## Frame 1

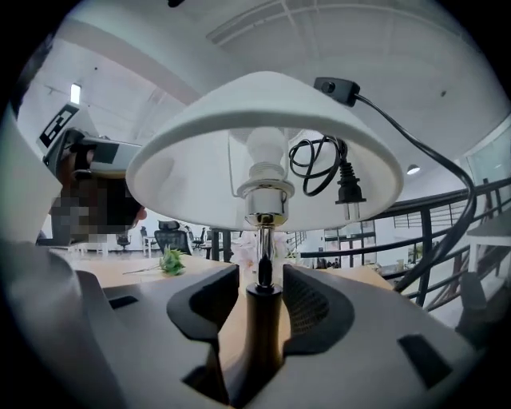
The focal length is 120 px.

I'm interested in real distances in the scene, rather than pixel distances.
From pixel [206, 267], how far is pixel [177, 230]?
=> 57.6 in.
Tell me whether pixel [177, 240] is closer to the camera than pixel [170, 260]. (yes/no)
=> No.
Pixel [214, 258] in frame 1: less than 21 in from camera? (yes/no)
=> No.
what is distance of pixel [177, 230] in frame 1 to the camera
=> 66.5 in.
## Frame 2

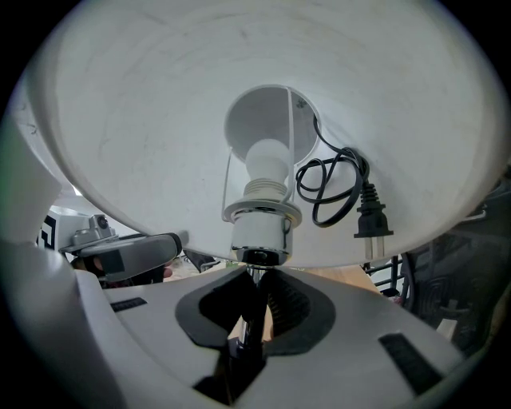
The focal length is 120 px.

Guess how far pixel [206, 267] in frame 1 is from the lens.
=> 23.6 in.
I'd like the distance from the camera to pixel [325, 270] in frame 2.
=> 24.6 in.
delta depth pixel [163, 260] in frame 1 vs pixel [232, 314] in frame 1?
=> 10.1 in.
